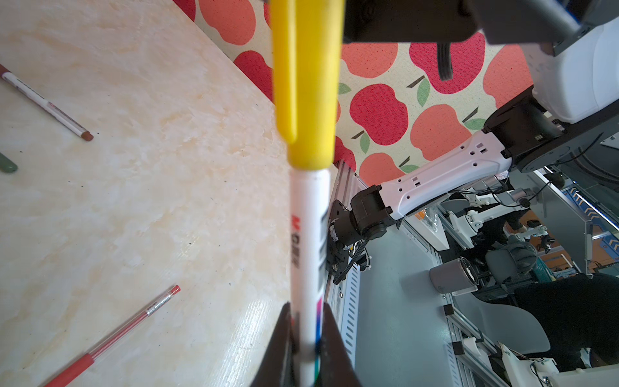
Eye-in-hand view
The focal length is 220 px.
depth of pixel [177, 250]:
11.3 in
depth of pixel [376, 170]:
29.6 in
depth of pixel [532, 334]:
41.5 in
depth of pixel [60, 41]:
12.8 in
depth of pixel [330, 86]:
1.6 in
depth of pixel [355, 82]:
24.5 in
